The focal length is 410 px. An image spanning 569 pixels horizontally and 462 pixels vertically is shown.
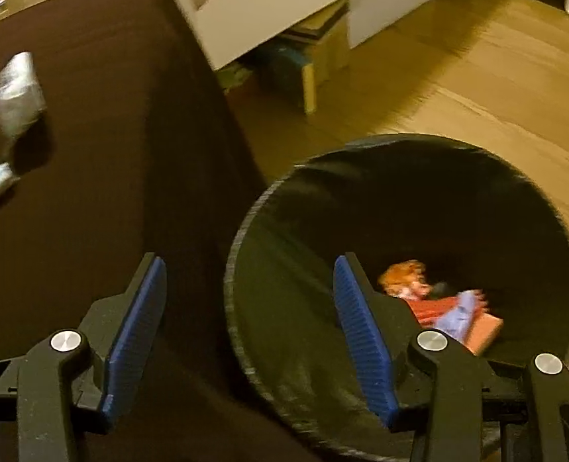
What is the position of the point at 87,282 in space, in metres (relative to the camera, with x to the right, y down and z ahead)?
(-0.076, 0.022, 0.146)

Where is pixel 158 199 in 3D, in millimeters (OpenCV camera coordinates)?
(-60, -14, 187)

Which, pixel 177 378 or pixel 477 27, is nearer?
pixel 177 378

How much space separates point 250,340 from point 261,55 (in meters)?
0.904

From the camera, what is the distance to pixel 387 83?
109.0 cm

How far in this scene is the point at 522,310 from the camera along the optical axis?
0.972 feet

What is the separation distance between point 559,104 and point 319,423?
120.1 centimetres

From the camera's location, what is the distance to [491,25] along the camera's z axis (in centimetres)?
124.0

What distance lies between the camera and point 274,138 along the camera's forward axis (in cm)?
100.5

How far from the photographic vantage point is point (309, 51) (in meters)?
0.949

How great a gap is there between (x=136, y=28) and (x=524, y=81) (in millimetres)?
1212

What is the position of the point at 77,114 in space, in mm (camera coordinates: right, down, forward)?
(-120, -65, 208)

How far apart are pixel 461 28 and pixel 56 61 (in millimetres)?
1412

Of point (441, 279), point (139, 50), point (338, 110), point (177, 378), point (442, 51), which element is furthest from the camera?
point (442, 51)

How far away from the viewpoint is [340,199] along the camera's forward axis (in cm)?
35.6

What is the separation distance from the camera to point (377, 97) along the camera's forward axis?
1059mm

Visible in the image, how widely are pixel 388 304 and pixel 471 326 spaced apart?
0.253m

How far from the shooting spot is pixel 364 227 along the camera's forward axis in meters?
0.373

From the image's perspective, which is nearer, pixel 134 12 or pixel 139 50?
pixel 139 50

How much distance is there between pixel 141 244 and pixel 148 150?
0.186 ft

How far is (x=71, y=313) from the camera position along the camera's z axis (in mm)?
138

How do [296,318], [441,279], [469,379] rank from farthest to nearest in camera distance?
[441,279]
[296,318]
[469,379]

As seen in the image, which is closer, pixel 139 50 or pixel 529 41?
pixel 139 50
